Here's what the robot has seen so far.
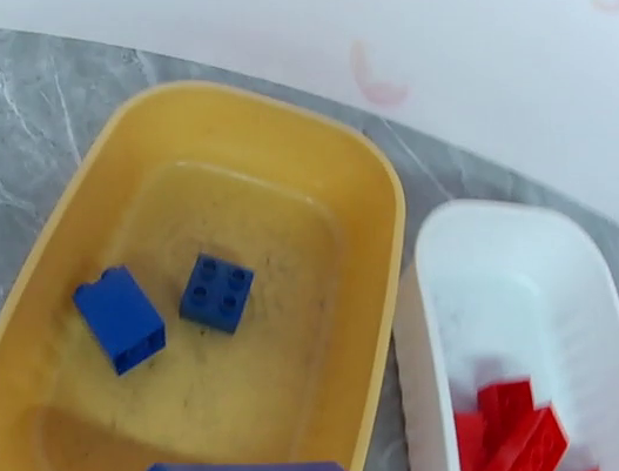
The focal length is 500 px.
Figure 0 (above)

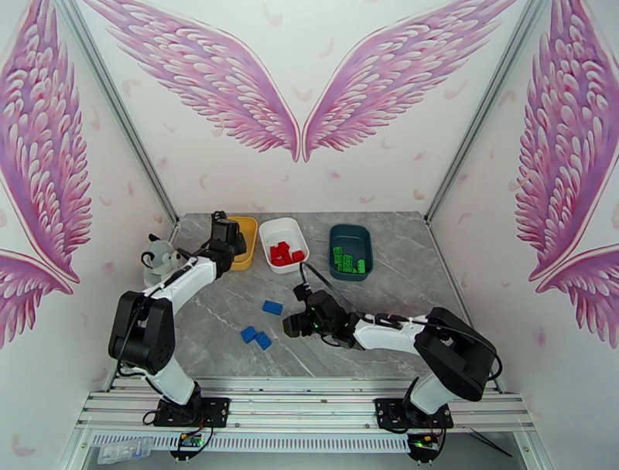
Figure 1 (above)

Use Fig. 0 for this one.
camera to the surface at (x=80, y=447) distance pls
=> The depth is 20.8 centimetres.
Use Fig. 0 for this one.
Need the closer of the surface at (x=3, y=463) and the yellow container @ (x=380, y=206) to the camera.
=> That would be the surface at (x=3, y=463).
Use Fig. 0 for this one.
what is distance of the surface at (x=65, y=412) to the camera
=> 21.5 centimetres from the camera.
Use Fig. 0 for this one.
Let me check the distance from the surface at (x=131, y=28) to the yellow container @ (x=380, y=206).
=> Around 24.7 centimetres.
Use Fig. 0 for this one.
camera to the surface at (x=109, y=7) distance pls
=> Its depth is about 33.7 centimetres.
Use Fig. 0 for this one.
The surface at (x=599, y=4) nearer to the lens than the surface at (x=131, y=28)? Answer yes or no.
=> Yes
